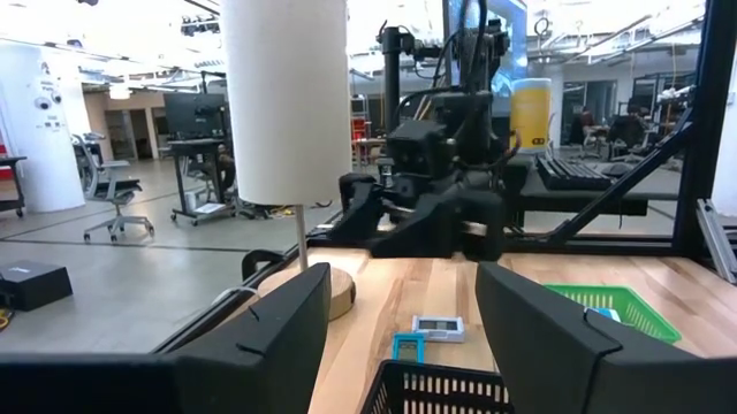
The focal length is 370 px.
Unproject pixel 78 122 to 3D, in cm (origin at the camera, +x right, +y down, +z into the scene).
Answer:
(-381.8, -115.2, 480.5)

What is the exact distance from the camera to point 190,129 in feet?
12.47

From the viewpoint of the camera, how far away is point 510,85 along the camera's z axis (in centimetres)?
109.7

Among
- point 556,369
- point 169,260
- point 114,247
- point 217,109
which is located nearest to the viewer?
point 556,369

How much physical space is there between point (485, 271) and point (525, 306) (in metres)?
0.02

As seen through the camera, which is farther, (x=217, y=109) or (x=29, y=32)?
(x=29, y=32)

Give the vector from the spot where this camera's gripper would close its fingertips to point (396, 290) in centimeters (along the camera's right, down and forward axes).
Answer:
(2.9, 10.6, 47.6)

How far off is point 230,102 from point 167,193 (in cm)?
541.4

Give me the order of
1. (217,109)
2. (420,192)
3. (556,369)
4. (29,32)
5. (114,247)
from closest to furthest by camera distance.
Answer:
(556,369) → (420,192) → (114,247) → (217,109) → (29,32)

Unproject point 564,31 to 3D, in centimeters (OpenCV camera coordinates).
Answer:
(219.0, -203.6, 419.3)

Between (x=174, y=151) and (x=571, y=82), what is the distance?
14.644 feet

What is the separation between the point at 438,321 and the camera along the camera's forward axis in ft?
1.53

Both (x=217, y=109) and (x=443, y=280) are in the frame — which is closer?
(x=443, y=280)

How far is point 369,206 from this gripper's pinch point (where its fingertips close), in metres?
0.26

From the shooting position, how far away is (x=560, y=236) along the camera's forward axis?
70.0cm

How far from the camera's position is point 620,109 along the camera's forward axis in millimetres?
4298

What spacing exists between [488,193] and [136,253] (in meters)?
3.71

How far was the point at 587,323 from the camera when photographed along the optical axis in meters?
0.07

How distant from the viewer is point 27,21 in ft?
13.96

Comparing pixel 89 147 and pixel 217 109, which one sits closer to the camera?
pixel 217 109

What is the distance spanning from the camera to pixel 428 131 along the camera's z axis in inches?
13.22

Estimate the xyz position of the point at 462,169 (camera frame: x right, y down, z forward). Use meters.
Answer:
(0.092, -0.042, 0.381)

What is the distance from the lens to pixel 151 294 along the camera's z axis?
2485mm

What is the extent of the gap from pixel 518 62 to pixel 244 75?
108.2 cm

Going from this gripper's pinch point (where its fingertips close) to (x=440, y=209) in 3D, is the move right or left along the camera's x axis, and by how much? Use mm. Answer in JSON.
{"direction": "right", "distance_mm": 47}

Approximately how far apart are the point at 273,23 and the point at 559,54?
475.0 centimetres

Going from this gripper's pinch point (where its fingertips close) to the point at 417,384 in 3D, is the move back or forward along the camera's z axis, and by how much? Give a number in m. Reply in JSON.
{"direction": "forward", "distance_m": 0.205}
